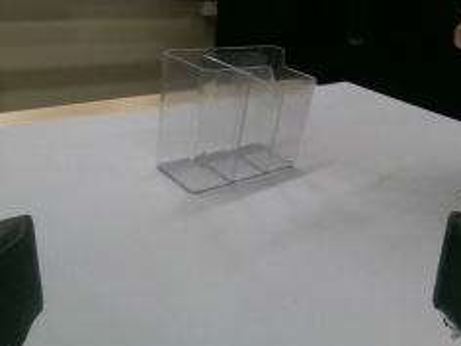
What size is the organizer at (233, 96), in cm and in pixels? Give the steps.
True size: about 11.7 cm
Edges: (236, 47), (236, 180)
Size in the image = 180 - 47 = 133 px
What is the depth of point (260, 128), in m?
0.352
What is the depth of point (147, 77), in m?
1.739
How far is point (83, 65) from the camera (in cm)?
155.2
